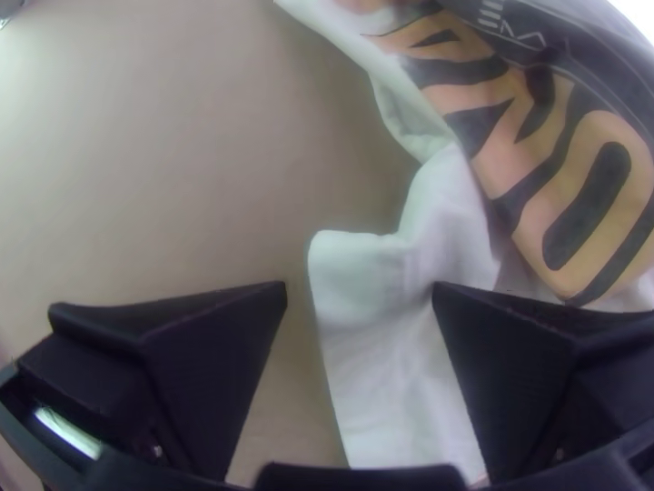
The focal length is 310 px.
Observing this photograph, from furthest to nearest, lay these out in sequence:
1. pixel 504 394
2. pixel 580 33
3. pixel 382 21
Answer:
pixel 382 21 > pixel 580 33 > pixel 504 394

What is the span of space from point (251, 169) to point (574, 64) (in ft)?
0.54

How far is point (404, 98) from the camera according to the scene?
0.397 ft

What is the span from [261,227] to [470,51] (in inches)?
5.36

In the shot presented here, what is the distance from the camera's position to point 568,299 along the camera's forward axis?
0.10m

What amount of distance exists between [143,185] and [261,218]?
2.57 inches

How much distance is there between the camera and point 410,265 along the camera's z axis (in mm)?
98

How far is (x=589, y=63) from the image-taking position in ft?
0.28

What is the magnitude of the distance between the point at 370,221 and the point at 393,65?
0.07 meters

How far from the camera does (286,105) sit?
14.2 centimetres

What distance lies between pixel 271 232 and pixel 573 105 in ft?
0.50

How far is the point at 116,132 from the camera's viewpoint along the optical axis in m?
0.14

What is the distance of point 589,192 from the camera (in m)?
0.10

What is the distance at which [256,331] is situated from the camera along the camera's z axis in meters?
0.09

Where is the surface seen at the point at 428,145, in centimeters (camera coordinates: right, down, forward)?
(4.4, -4.3, 12.5)

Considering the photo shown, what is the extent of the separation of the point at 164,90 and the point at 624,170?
232 millimetres

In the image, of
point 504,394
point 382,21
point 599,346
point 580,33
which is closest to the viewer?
point 599,346

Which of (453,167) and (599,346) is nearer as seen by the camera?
(599,346)

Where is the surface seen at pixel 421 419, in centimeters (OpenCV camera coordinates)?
(3.8, 7.7, 11.6)

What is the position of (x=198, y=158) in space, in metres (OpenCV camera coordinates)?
(-0.063, -0.040, 0.138)

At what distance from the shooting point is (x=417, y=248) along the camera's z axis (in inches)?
3.82

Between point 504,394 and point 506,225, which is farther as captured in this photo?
point 506,225

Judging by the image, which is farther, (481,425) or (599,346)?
(481,425)
